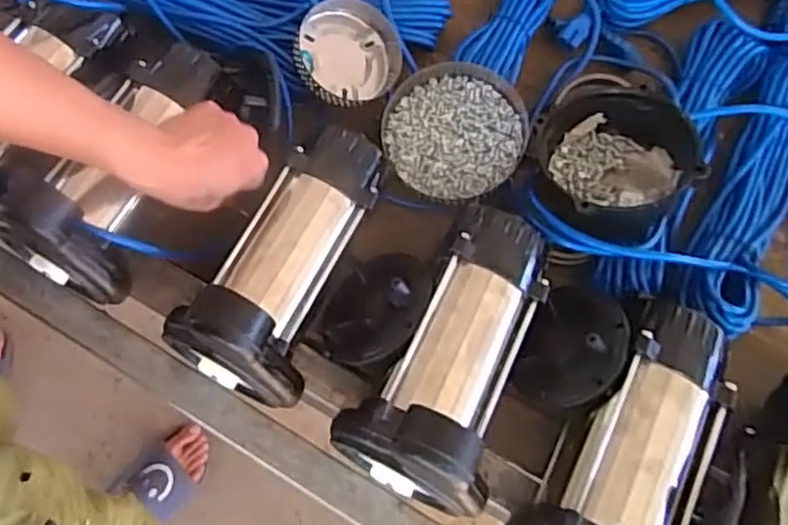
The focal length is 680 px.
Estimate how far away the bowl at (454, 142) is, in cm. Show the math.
Edges: (379, 133), (529, 133)
Physical size ≈ 14.6 cm
Apparent size = 529 - 379 = 150 px
Depth = focal length * physical size / apparent size = 680 * 14.6 / 150 = 66.2 cm
